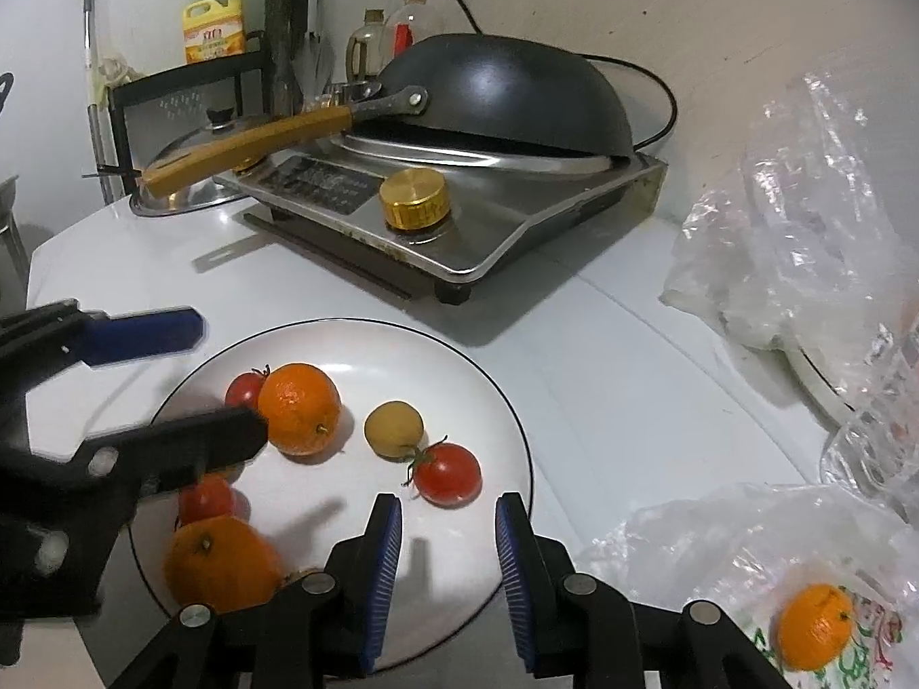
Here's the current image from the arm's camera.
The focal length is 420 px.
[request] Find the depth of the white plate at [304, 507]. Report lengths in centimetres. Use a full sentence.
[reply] The white plate at [304, 507] has a depth from the camera of 17.2 cm.
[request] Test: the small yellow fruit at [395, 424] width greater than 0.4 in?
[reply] Yes
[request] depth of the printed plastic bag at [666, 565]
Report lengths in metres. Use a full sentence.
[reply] In this image, the depth of the printed plastic bag at [666, 565] is roughly 0.131 m.
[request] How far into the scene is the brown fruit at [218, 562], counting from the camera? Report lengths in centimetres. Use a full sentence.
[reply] From where the picture was taken, the brown fruit at [218, 562] is about 11.2 cm away.
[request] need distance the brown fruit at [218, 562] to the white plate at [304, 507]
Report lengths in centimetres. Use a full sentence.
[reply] The straight-line distance between the brown fruit at [218, 562] and the white plate at [304, 507] is 6.1 cm.
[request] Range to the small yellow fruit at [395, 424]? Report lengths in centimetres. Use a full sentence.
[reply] The camera is separated from the small yellow fruit at [395, 424] by 17.9 cm.
